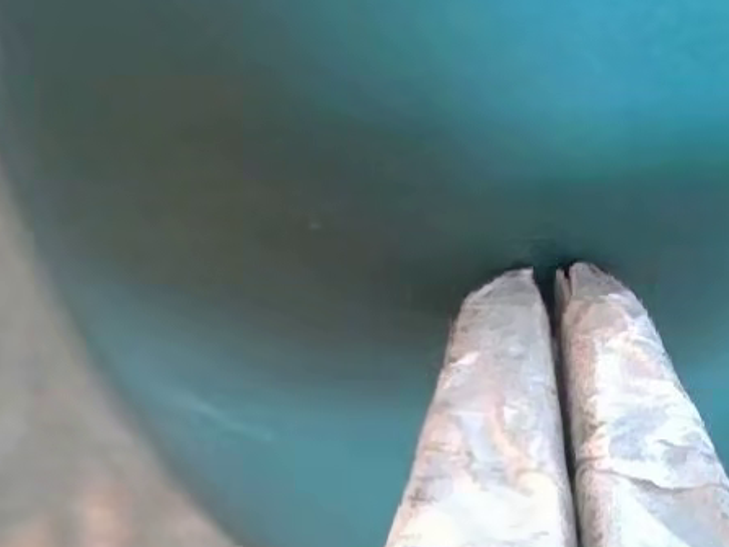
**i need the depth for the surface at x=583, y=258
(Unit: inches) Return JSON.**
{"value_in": 5.4}

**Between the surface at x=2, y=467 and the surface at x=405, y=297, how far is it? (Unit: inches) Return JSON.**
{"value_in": 35.8}

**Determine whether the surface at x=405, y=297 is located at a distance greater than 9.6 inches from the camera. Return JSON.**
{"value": false}

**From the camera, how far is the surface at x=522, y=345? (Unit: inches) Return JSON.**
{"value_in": 4.6}

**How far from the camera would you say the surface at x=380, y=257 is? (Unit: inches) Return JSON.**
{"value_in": 5.6}

